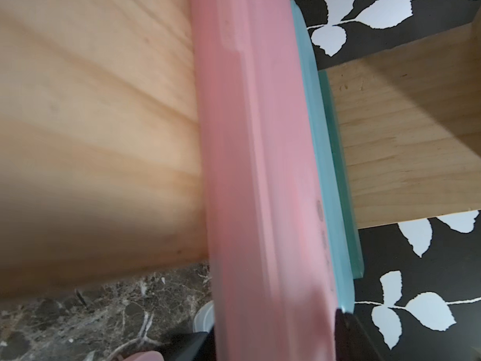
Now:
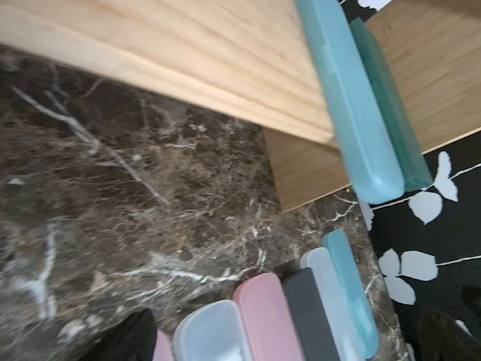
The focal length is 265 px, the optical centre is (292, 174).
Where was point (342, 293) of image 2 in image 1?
hidden
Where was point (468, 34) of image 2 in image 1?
[417, 125]
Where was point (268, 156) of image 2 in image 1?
hidden
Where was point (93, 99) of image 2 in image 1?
out of view
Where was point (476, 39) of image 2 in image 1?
[423, 132]
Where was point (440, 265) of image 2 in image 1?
hidden
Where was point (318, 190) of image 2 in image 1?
hidden
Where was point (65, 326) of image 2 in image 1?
out of view
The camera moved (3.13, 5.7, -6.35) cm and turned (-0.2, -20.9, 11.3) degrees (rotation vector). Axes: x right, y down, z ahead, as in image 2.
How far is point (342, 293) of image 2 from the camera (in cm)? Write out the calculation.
Match in image 1: hidden, so can't triangulate
Depth by eye ~ 47.9 cm
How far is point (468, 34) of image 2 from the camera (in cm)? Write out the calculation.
Match in image 1: (417, 125)
Lens distortion: small, but non-square pixels can throw off triangulation
Depth by eye ~ 30.0 cm
